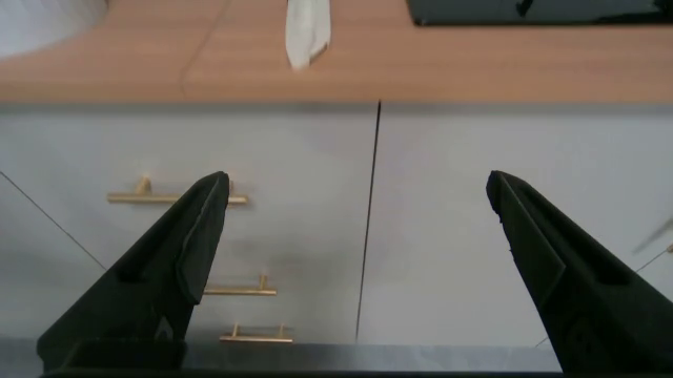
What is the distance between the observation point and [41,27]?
11.48 inches

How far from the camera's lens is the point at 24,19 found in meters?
0.286

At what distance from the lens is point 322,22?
0.904ft

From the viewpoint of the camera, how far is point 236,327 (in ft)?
2.058

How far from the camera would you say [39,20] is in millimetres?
291
